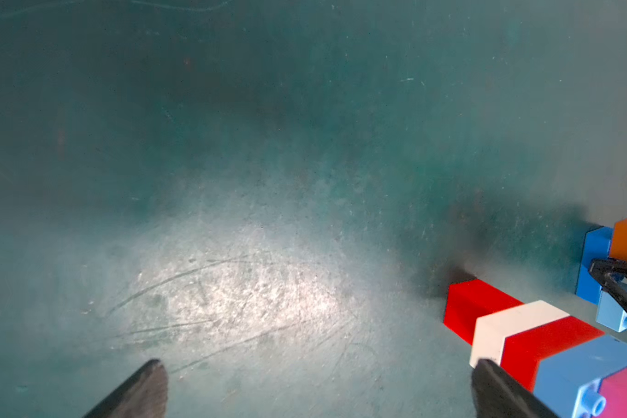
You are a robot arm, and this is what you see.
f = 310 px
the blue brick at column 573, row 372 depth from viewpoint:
15.3 cm.
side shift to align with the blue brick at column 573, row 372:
Right 12.6 cm.
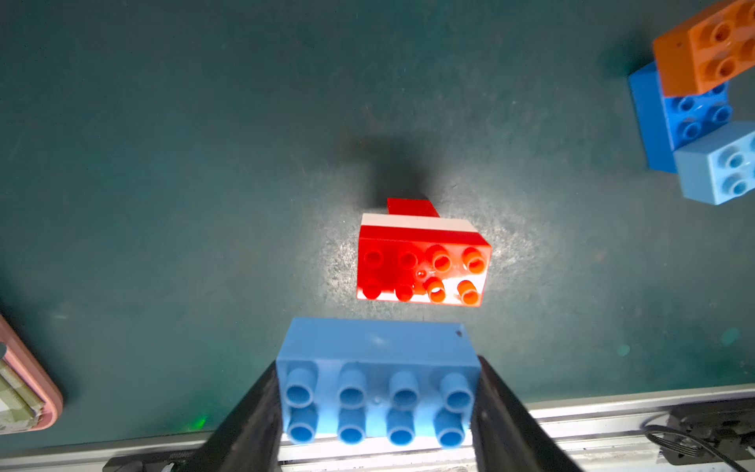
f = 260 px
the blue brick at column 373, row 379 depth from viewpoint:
7.8 cm.
